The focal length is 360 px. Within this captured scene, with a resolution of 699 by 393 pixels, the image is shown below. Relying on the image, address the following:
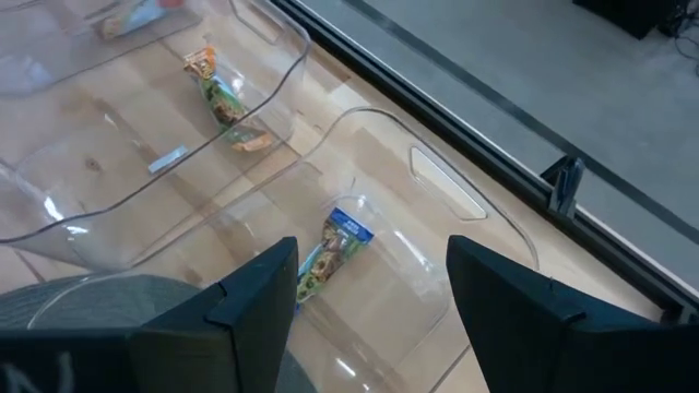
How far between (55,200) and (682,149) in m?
2.334

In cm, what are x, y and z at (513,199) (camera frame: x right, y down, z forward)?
(17.4, 0.4, 37.3)

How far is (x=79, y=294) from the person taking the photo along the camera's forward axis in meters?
0.277

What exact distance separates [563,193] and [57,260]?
0.457m

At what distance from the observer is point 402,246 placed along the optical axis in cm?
33.3

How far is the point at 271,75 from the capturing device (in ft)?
1.338

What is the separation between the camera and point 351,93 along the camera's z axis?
41.1 cm

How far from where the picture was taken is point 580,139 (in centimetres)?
164.7

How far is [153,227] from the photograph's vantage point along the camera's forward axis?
309 mm

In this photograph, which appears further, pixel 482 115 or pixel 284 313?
pixel 482 115

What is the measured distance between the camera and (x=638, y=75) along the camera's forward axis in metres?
1.911

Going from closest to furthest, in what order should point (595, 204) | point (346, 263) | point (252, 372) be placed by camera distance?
point (252, 372)
point (346, 263)
point (595, 204)

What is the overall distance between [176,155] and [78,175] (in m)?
0.086

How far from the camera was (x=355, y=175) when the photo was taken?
0.362m

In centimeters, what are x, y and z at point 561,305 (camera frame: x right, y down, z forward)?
(4.0, 2.1, 6.6)

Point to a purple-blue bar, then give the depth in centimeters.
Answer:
[331, 253], 29.6 centimeters

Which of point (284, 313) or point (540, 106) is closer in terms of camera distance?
point (284, 313)

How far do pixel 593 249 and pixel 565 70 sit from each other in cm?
190.2
